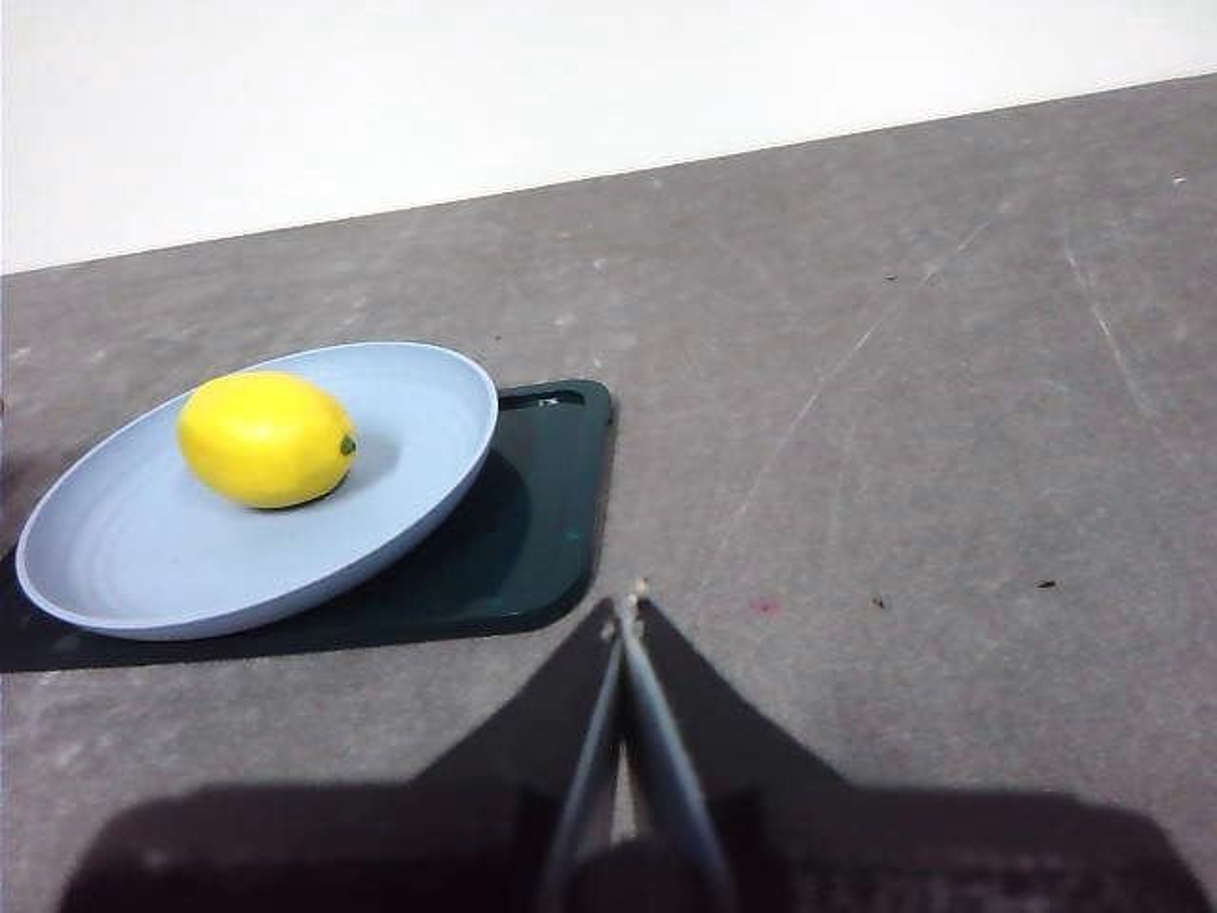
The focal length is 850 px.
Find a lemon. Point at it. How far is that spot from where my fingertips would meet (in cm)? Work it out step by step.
Where the fingertips would meet: at (630, 659), depth ≈ 12.3 cm
Lemon: at (263, 436), depth ≈ 33.9 cm
Ahead = object depth - fingertip depth = 33.9 - 12.3 = 21.6 cm
Right of the fingertips ≈ -14.3 cm
Down from the fingertips ≈ -3.6 cm
Total distance = √(ahead² + right² + down²) = √(21.6² + (-14.3)² + (-3.6)²) = 26.2 cm
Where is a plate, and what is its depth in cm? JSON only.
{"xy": [134, 550], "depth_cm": 36.1}
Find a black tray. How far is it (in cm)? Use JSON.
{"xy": [508, 562], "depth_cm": 32.4}
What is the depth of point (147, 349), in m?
0.580
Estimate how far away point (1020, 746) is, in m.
0.232
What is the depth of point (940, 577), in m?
0.287
